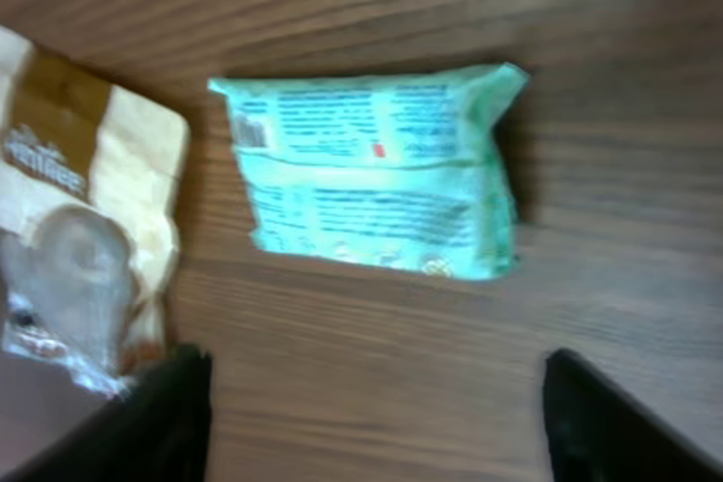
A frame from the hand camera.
If the arms must not cross, with one working from the image's left and the other from its right, which object goes to the right arm, the teal packet at pixel (366, 151) or the barcode? The teal packet.
After spinning the image a half circle, would the barcode lie left or right of centre? Right.
